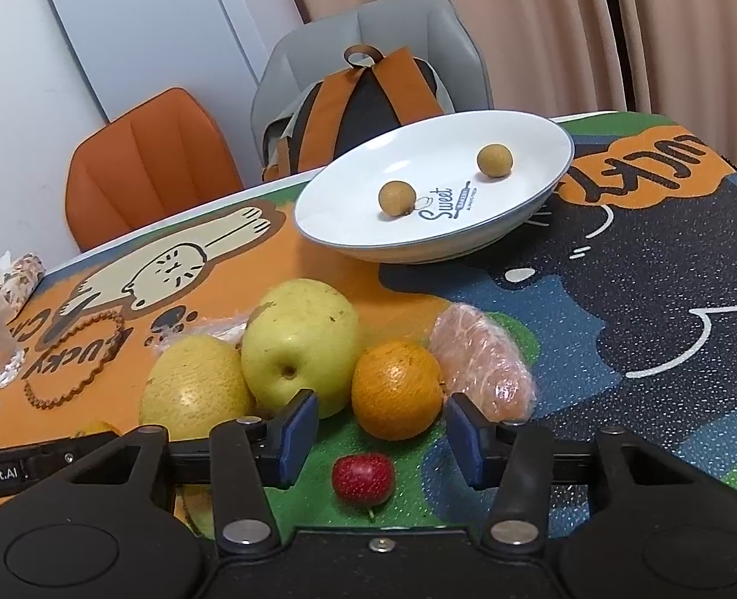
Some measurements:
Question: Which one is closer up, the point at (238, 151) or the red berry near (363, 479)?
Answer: Of the two, the point at (238, 151) and the red berry near (363, 479), the one nearest the camera is the red berry near (363, 479).

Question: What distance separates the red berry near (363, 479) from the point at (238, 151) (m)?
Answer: Taking depth into account, the red berry near (363, 479) and the point at (238, 151) are 1.091 m apart.

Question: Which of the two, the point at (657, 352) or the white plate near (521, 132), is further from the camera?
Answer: Depth comparison of the point at (657, 352) and the white plate near (521, 132): the farther is the white plate near (521, 132).

